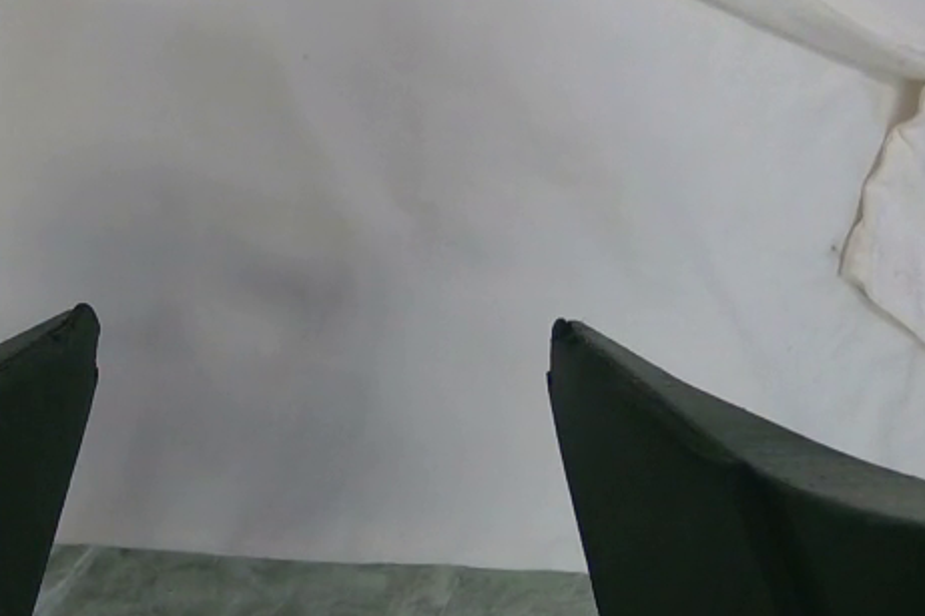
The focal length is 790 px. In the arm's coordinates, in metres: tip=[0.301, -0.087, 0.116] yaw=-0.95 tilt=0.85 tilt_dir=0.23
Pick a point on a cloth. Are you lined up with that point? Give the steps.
Cloth: pixel (340, 69)
Spot straight below the gripper: (203, 262)
Gap right in the image ~ 0.044 m
Gap up in the image ~ 0.061 m
Image right, in the arm's axes = (cos(yaw), sin(yaw)) = (cos(-0.95), sin(-0.95)) = (0.582, -0.813)
Image up, in the arm's axes = (-sin(yaw), cos(yaw)) = (0.813, 0.582)
Move = gap right * image right + gap up * image up = 0.044 * (0.582, -0.813) + 0.061 * (0.813, 0.582) = (0.075, 0.000) m
Goal = tip + move = (0.301, -0.087) + (0.075, 0.000) = (0.376, -0.087) m
Length of the move = sqrt(0.075**2 + 0.000**2) = 0.075 m
Lined up (within 0.02 m)? 0.075 >= 0.02, so no
